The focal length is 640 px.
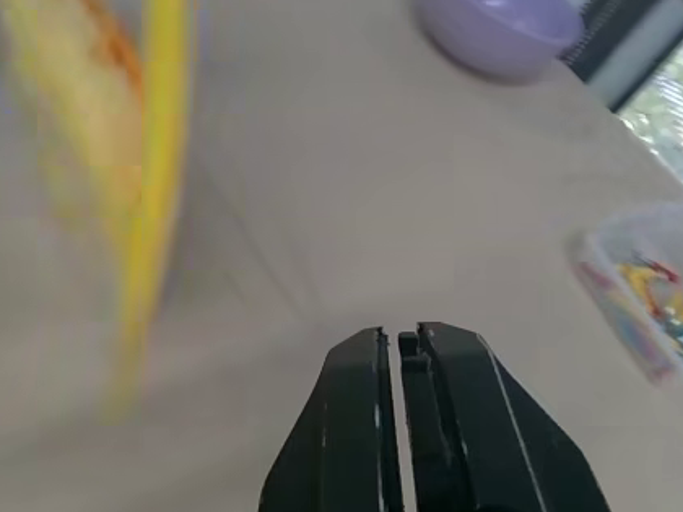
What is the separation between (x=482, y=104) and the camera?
1.464 ft

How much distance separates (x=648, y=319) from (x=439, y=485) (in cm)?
33.9

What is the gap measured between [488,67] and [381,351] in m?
0.400

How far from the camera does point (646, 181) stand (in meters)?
0.490

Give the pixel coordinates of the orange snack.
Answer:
[73, 69]

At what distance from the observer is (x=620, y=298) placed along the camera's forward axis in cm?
36.5

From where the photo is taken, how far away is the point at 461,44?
0.433 metres

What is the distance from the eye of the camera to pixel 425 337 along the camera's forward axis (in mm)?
85

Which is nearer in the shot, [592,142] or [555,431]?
[555,431]

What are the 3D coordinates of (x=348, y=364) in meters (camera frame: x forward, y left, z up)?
(0.081, -0.001, -0.014)

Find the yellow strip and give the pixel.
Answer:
(153,150)

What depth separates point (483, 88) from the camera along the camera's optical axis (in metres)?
0.460

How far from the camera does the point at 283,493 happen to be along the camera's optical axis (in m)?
0.066

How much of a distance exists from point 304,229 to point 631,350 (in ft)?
0.637

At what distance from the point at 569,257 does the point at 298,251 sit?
0.180 metres

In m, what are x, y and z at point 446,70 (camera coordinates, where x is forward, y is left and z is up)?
(0.450, -0.073, 0.128)

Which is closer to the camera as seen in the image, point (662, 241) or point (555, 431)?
point (555, 431)

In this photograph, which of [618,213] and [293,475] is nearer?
[293,475]

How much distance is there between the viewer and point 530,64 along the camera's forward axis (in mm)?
454
